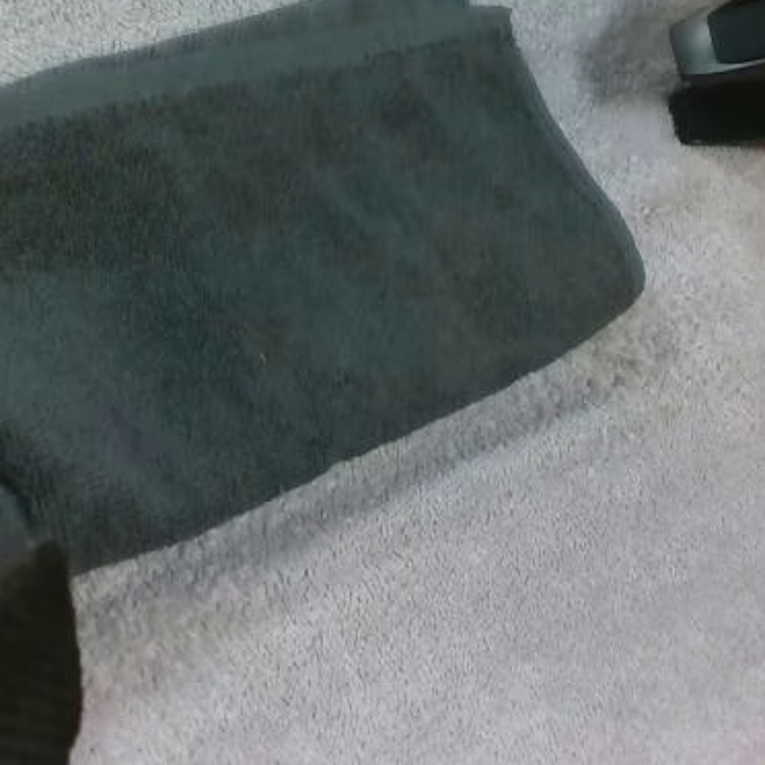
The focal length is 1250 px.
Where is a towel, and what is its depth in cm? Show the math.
Position in the image: (95, 303)
Opposite edges: (93, 60), (231, 514)
Size in pixels = sqrt((231 - 93)^2 + (514 - 60)^2) = 475 px
Physical size: about 14.4 cm
Distance = focal length * physical size / size in pixels = 1250 * 14.4 / 475 = 37.9 cm
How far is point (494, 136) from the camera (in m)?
0.453
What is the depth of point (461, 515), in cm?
40.5
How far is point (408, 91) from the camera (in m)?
0.439
